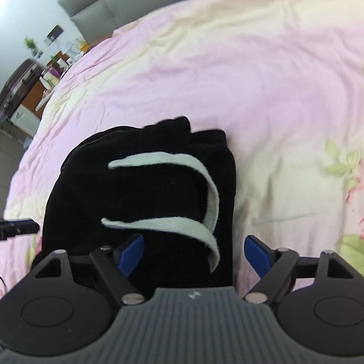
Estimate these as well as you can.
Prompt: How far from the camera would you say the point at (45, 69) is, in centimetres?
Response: Its depth is about 127.8 cm.

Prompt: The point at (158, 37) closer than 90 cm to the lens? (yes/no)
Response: yes

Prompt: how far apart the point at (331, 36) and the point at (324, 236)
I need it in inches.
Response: Approximately 13.8 in.

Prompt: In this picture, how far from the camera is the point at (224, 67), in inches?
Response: Depth: 12.9 in.

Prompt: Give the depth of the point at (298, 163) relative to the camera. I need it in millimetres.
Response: Depth: 199 mm.

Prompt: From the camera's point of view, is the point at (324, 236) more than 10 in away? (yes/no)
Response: no

